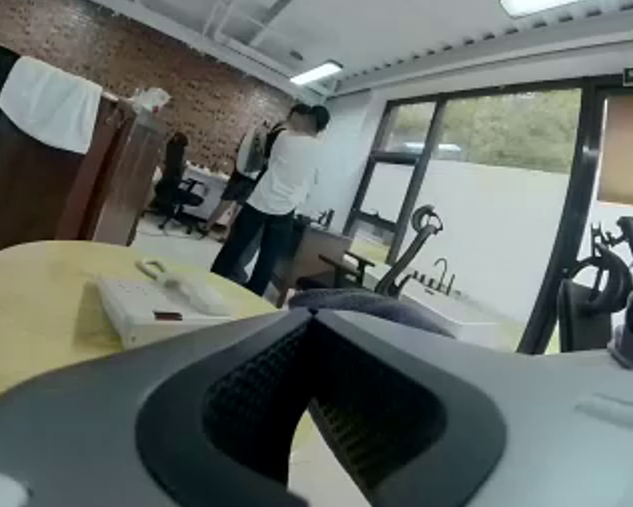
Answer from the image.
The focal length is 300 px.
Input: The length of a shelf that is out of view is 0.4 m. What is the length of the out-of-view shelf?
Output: The shelf is 0.4 m long.
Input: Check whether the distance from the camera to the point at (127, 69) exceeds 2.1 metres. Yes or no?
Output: yes
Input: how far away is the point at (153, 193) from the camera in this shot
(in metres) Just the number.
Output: 3.40
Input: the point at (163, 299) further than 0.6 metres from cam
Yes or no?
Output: no
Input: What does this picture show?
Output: It shows a tilted view of an office-like room with people standing near a desk, a brick wall, large windows, and a gripper in the foreground.
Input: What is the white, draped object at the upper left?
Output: It is a white cloth, like a towel, hanging over a dark surface.
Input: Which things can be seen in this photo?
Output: In view are people, office chairs, desks, a yellow tabletop, a white cloth, a brick wall, ceiling lights, black-framed windows, and a gripper.
